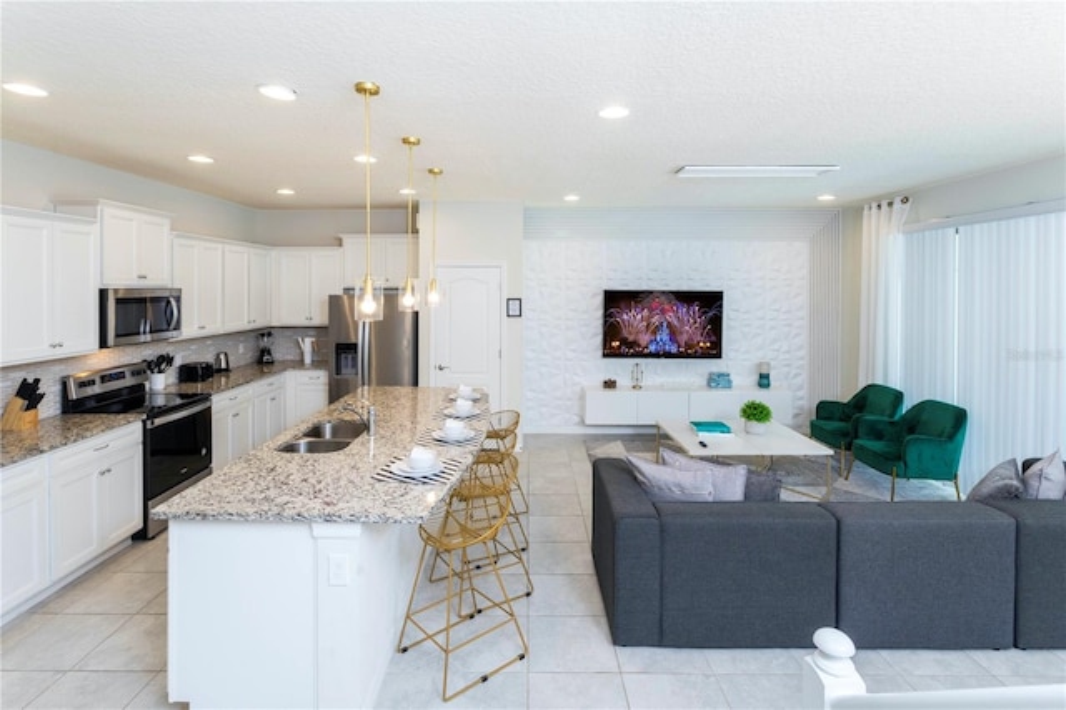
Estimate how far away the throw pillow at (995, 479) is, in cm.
312.5
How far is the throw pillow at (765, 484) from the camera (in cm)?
309.6
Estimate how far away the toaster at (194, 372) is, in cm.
557.0
